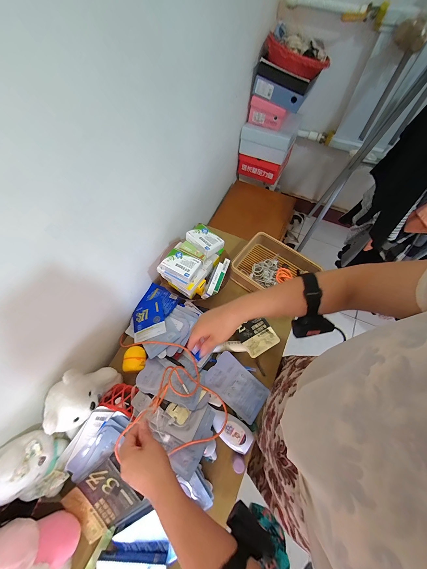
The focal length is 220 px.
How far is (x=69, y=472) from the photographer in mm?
564

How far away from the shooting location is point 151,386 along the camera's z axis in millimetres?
625

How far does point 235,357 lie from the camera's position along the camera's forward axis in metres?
0.710

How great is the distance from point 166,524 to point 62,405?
339mm

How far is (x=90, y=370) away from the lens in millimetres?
643

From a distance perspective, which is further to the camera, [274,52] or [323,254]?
[323,254]

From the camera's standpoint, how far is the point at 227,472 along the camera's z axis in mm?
601

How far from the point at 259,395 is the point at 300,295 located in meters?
0.431

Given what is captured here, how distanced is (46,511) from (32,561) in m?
0.093

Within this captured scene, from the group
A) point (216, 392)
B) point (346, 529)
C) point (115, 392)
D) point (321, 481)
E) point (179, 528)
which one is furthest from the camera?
point (216, 392)

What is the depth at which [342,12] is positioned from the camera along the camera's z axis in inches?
31.09

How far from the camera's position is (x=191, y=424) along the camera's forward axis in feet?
1.953

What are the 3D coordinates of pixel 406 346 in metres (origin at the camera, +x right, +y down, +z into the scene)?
(0.192, 0.062, 0.221)

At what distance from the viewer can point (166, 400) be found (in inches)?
24.19

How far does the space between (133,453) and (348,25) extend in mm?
1490

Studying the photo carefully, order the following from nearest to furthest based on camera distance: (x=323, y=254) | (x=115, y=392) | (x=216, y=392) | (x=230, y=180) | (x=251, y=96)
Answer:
1. (x=115, y=392)
2. (x=216, y=392)
3. (x=251, y=96)
4. (x=230, y=180)
5. (x=323, y=254)

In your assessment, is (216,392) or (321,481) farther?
(216,392)

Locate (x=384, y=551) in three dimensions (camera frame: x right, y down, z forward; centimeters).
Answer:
(12.0, 18.8, 15.7)

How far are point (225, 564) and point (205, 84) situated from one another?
47.46 inches

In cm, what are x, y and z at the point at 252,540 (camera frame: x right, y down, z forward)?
(5.4, 35.3, 30.6)

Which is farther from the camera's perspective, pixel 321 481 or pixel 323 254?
pixel 323 254

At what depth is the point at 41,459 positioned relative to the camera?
0.487 metres

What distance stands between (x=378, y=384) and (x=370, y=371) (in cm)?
1.4
